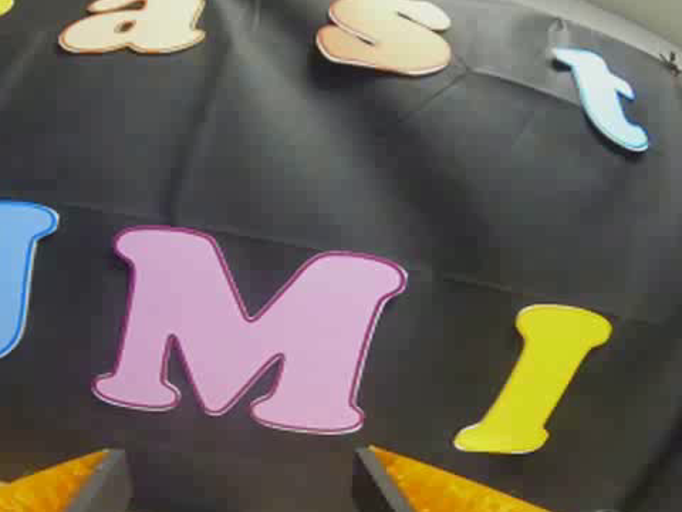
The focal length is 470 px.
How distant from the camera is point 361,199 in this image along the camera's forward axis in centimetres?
58.8

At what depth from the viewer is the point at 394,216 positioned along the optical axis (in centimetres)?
59.4

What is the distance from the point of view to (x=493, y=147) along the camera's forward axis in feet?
2.102

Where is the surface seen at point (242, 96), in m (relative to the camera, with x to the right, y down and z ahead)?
(-0.117, -0.243, 0.580)

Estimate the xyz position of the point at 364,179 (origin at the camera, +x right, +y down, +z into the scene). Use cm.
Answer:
(3.3, -11.0, 59.2)

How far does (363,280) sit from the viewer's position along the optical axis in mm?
572

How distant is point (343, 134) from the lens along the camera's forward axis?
23.52 inches

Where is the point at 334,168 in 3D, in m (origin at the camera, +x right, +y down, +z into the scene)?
(-0.004, -0.126, 0.586)

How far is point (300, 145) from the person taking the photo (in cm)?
58.3

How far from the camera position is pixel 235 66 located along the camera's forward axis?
58.9 centimetres

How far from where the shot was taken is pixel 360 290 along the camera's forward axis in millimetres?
570

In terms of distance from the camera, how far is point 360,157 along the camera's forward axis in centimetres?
59.6
